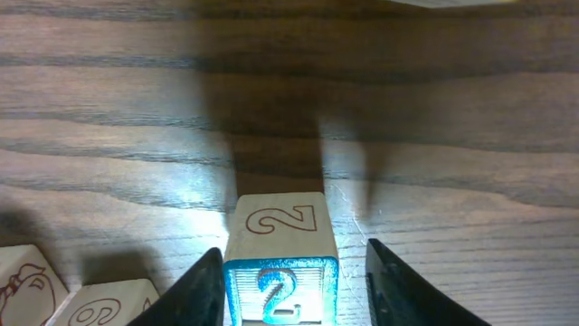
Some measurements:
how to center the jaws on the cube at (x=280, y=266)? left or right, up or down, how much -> 0.1 cm left, then 1.4 cm up.
